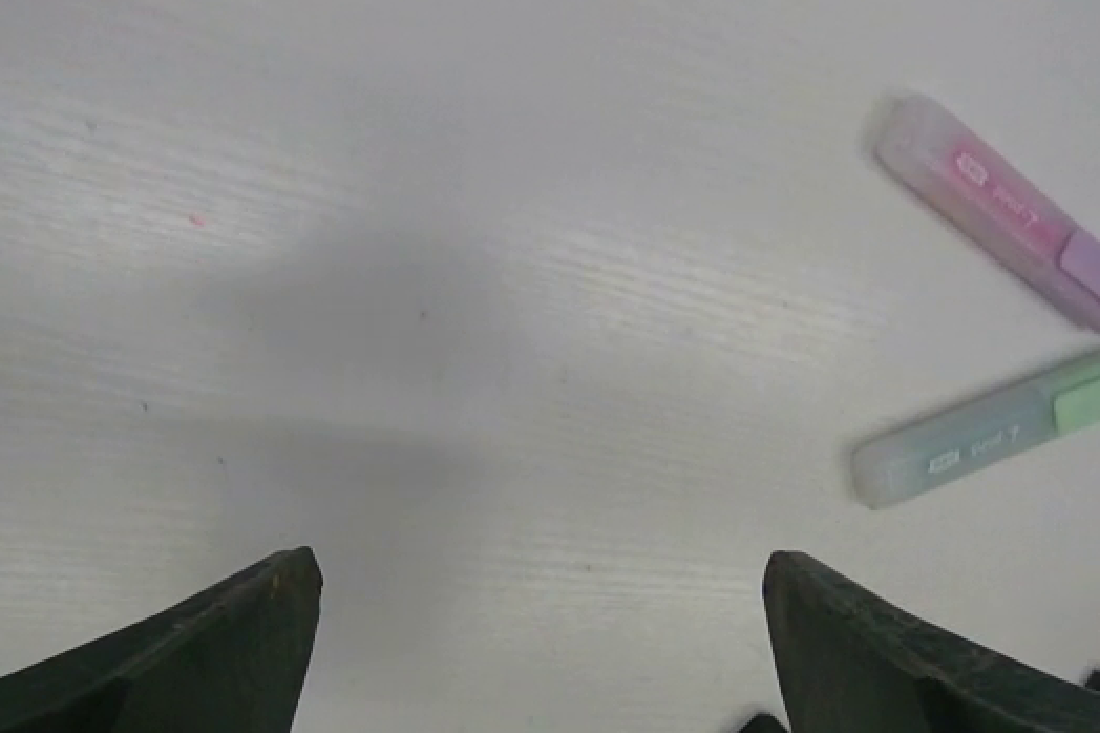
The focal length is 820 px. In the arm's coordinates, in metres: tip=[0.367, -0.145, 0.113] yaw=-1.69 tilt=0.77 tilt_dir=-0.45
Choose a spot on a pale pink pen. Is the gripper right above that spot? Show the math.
Pale pink pen: at (928, 148)
Spot straight below the gripper: (455, 477)
Error right in the picture ~ 0.148 m
Error up in the picture ~ 0.096 m
Picture right, in the arm's axes = (cos(yaw), sin(yaw)) = (cos(-1.69), sin(-1.69)) = (-0.119, -0.993)
Picture up, in the arm's axes = (-sin(yaw), cos(yaw)) = (0.993, -0.119)
Move = error right * picture right + error up * picture up = 0.148 * (-0.119, -0.993) + 0.096 * (0.993, -0.119) = (0.078, -0.158) m
New position = tip + move = (0.367, -0.145) + (0.078, -0.158) = (0.445, -0.303) m
Length of the move = sqrt(0.078**2 + (-0.158)**2) = 0.176 m
Lined up (within 0.02 m)? 0.176 >= 0.02, so no
